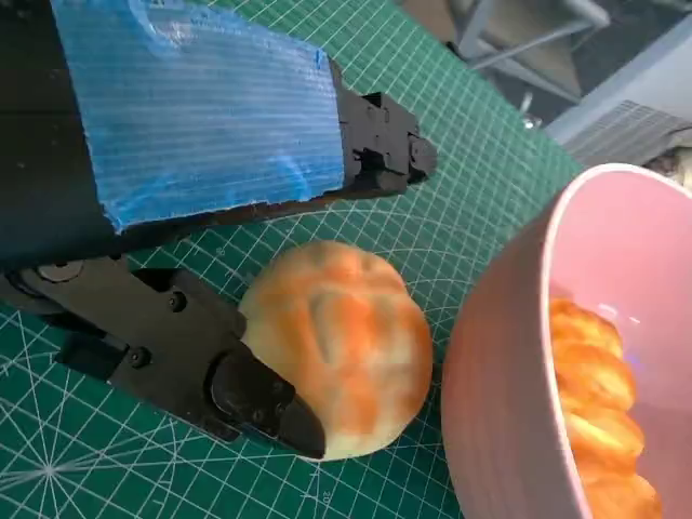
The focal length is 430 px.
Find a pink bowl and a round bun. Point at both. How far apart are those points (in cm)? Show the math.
Pink bowl: pixel (609, 245), depth ≈ 19.8 cm
Round bun: pixel (337, 324), depth ≈ 13.5 cm
Offset across the image ≈ 12.9 cm
Depth offset = 19.8 − 13.5 = 6.3 cm
Straight-line distance = √(offset across the image² + depth offset²) = √(12.9² + 6.3²) = 14.4 cm
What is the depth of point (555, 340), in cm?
17.2
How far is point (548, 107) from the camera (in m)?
1.279
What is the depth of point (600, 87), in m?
1.209
